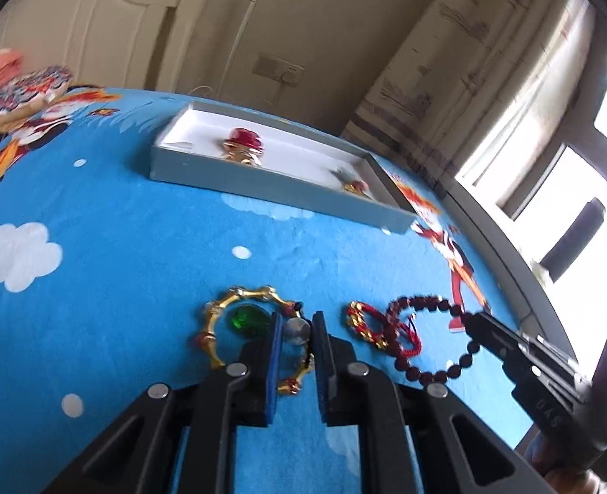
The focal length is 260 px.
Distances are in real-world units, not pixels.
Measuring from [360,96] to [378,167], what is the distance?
0.725 metres

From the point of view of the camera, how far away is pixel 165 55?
59.4cm

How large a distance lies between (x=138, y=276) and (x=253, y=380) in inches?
4.18

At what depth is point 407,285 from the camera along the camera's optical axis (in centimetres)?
24.1

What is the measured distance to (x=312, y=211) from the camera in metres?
0.258

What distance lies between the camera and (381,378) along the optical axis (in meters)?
0.072

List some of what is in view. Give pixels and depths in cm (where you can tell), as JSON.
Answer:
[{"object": "green gem", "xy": [249, 319], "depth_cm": 14.3}, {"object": "red cord bracelet", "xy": [366, 329]}, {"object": "pearl pendant", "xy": [298, 332], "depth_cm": 12.1}, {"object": "gold bracelet", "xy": [253, 294]}]

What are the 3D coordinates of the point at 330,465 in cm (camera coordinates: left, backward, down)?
(-1.5, -10.0, 11.6)

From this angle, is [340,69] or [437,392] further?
[340,69]

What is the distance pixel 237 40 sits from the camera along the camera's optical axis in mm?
617

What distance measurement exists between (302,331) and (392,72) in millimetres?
824

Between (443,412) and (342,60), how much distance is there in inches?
41.65

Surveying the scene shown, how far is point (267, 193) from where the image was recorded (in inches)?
9.08

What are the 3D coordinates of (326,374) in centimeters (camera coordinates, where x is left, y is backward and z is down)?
(-0.8, -7.7, 4.2)

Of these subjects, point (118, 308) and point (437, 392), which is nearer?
point (437, 392)

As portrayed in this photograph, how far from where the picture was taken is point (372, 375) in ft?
0.240

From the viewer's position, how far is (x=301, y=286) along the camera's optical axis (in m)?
0.183

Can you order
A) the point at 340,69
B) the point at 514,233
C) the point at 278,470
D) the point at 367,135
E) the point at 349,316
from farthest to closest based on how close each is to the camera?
the point at 340,69 > the point at 367,135 > the point at 514,233 > the point at 349,316 > the point at 278,470
